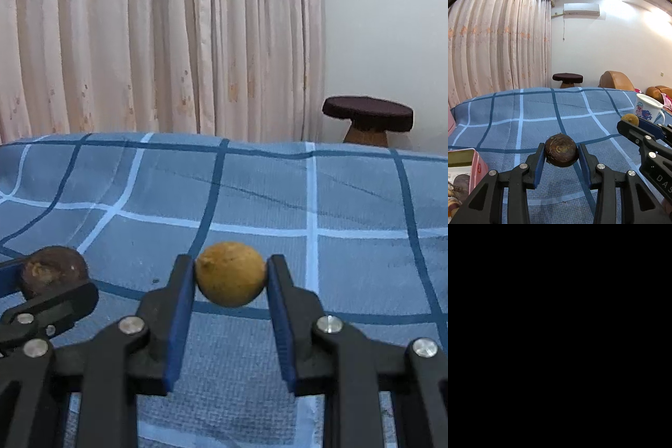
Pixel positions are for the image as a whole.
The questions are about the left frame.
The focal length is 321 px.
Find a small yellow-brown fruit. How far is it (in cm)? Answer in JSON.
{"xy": [231, 274], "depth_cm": 10.6}
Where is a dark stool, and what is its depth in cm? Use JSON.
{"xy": [368, 120], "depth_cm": 178.3}
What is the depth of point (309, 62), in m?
2.191
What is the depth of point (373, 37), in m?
2.046
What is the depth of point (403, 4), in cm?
179.6
